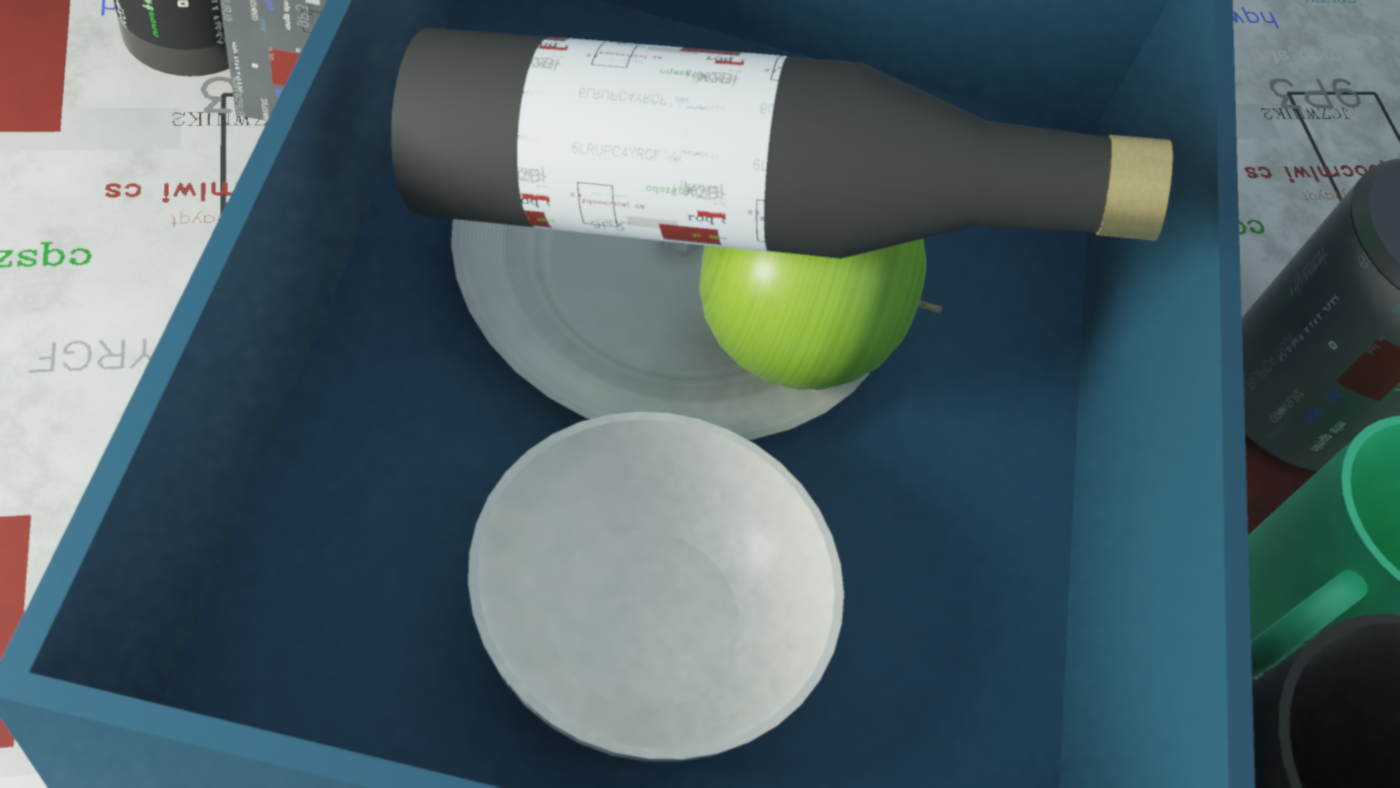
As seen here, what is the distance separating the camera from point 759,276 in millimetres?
479

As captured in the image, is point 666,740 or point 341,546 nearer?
point 666,740

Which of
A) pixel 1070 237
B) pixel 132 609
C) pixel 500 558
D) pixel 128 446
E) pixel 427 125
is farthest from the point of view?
pixel 1070 237

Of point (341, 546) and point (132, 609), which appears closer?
point (132, 609)

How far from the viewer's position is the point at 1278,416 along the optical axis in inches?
21.90

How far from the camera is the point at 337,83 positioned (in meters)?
0.464

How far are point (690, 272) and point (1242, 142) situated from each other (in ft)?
0.930

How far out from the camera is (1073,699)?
0.490 metres

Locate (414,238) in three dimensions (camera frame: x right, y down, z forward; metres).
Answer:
(-0.109, -0.060, 0.555)

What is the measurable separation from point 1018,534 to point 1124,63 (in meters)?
0.219

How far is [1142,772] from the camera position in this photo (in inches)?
16.49

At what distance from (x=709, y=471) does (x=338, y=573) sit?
0.128 metres

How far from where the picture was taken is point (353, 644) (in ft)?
1.529

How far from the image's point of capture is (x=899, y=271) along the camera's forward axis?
483 mm

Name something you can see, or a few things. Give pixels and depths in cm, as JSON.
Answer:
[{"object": "bottle", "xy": [738, 150], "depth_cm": 42.4}]

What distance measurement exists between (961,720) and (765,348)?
0.465 ft

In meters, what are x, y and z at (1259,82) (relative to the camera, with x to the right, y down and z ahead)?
(0.268, -0.149, 0.694)

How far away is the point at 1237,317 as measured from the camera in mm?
449
